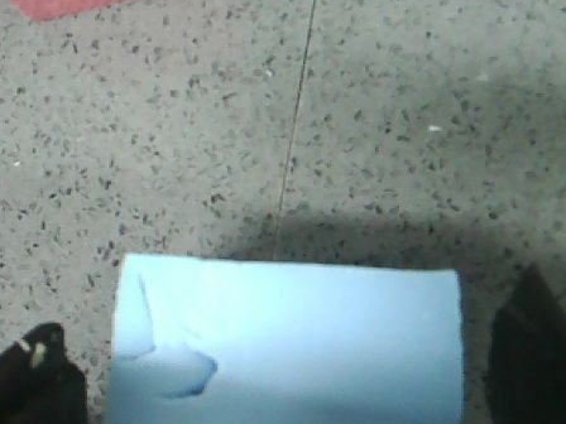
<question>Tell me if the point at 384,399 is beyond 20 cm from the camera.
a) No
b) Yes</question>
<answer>a) No</answer>
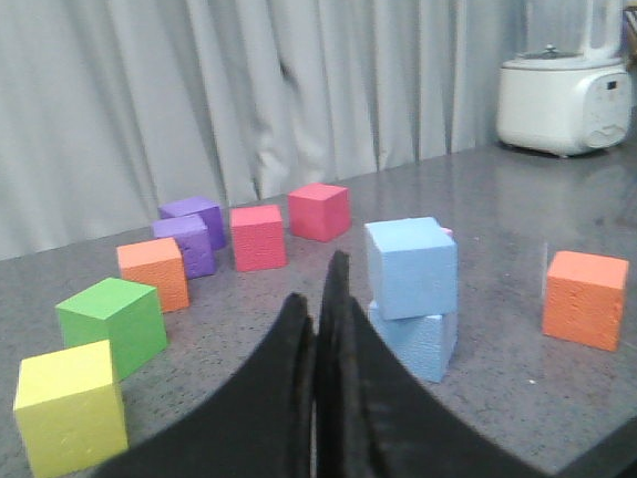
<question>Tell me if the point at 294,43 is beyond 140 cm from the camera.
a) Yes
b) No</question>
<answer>b) No</answer>
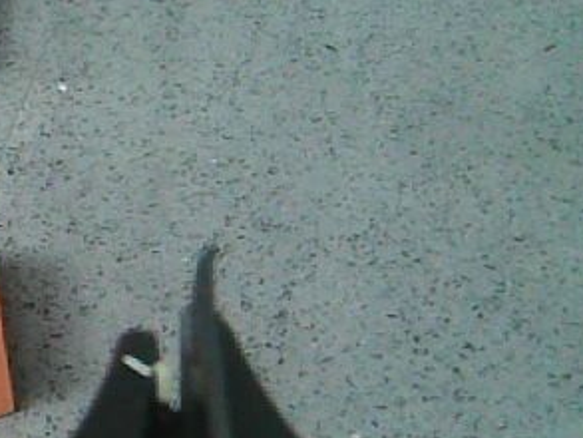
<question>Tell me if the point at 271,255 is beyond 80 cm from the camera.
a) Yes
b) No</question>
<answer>b) No</answer>
